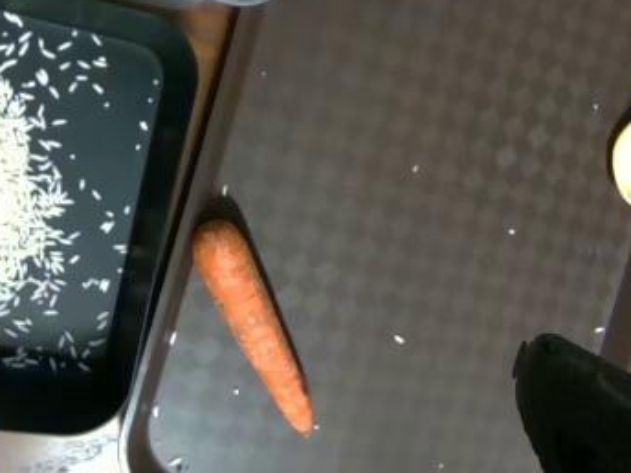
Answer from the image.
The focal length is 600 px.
The span of the carrot at (x=224, y=259) from edge to edge is 2.3 centimetres.
The distance between the camera and the brown tray at (x=428, y=94) comes out to 32.9 centimetres.
The distance between the lens and the carrot at (x=224, y=259) is 29.3 centimetres.
